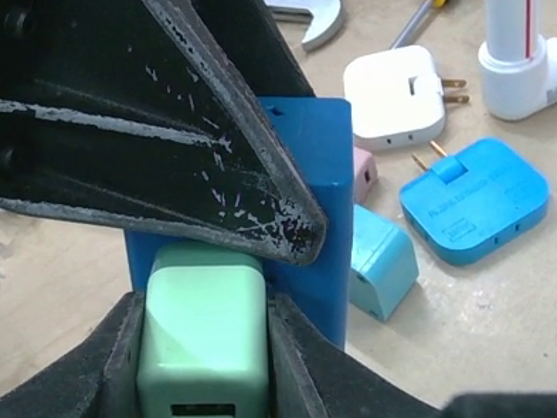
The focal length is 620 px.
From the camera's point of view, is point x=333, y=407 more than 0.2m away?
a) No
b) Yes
a

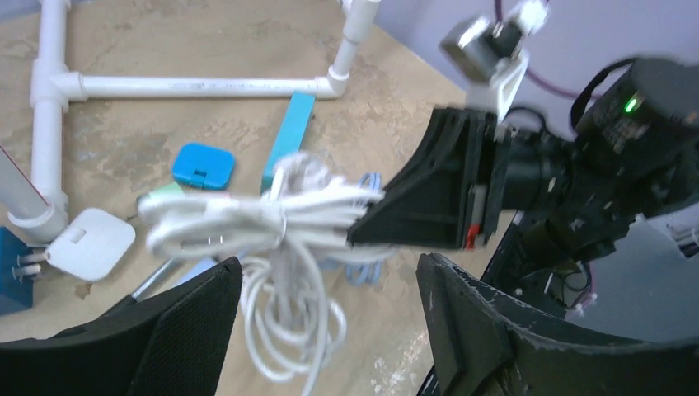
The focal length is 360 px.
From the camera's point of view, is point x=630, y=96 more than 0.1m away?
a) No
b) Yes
b

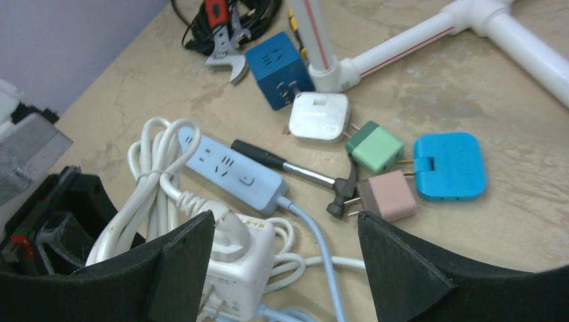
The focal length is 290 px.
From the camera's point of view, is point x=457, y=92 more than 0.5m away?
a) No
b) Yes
a

